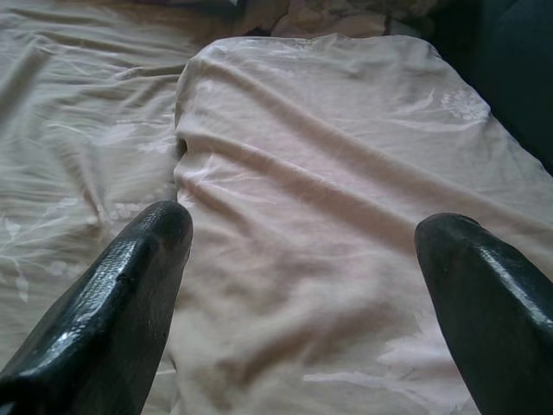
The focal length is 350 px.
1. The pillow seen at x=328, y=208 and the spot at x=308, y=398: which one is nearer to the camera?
spot at x=308, y=398
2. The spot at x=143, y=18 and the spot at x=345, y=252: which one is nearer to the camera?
spot at x=345, y=252
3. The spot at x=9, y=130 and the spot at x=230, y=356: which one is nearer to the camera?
spot at x=230, y=356
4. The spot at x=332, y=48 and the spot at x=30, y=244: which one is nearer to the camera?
spot at x=30, y=244
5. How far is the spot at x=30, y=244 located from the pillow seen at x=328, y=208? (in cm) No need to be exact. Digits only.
27
